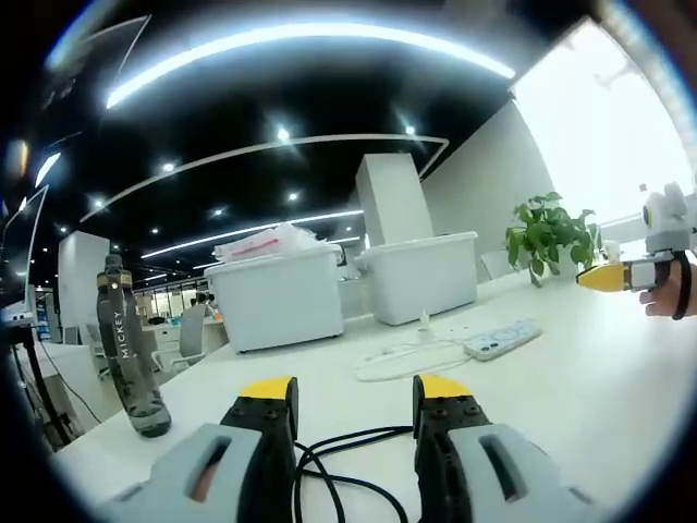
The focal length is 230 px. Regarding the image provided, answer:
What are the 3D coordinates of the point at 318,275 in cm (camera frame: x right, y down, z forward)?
(-11.1, 2.7, 65.9)

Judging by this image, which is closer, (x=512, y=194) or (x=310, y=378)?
(x=310, y=378)

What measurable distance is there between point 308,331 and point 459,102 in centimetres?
321.9

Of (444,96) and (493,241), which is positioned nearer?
(444,96)

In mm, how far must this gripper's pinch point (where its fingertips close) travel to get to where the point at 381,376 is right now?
248

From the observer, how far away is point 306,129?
8.476 feet

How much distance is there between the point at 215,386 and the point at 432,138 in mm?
3732

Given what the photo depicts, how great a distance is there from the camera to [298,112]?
7.443 ft

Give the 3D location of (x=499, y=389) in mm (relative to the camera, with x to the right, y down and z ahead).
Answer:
(165, 143, 199)

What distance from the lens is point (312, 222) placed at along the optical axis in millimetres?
5412

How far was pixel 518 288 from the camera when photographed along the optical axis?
739 millimetres

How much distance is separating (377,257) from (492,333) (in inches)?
15.70

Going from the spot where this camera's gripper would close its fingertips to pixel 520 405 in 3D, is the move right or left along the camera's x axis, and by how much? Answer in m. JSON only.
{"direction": "right", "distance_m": 0.166}

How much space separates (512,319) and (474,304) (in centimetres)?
27.4

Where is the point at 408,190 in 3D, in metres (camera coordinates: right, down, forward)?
(0.739, -1.075, 3.086)

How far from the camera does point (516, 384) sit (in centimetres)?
19.4

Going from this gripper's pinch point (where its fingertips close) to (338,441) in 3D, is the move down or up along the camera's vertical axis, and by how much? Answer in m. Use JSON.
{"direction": "down", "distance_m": 0.128}

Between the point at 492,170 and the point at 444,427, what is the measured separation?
11.033 ft

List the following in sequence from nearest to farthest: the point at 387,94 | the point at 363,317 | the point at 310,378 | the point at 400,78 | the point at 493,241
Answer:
the point at 310,378, the point at 363,317, the point at 400,78, the point at 387,94, the point at 493,241

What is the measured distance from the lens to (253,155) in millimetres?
2832

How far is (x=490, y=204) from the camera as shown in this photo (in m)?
2.736

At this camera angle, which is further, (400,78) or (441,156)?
(441,156)

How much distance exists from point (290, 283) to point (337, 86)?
2436mm

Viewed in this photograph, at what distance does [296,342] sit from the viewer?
0.653 m

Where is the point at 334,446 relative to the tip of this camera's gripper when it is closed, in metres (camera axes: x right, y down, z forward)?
(-0.019, 0.127, 0.050)

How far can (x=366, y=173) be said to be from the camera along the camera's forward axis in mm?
3117

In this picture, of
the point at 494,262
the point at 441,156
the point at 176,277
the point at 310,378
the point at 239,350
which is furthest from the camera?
the point at 176,277
